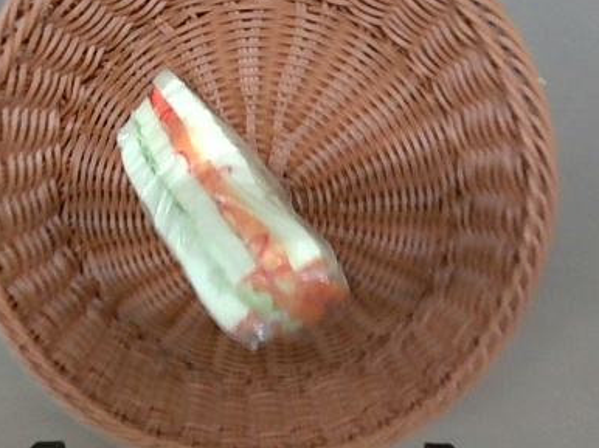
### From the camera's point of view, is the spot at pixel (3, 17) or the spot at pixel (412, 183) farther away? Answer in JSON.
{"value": "spot at pixel (412, 183)"}

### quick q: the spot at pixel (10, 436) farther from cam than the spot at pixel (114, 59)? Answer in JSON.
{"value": true}

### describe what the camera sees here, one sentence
A plastic-wrapped sandwich with orange-red and green filling lies in a round woven basket on a plain grey surface.

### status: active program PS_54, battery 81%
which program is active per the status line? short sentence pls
The active program is PS_54.

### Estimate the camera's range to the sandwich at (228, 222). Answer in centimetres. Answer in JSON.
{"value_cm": 24.3}

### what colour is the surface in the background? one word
Grey

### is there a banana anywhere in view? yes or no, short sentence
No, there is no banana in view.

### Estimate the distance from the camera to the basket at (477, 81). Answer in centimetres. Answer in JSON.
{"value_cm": 29.9}

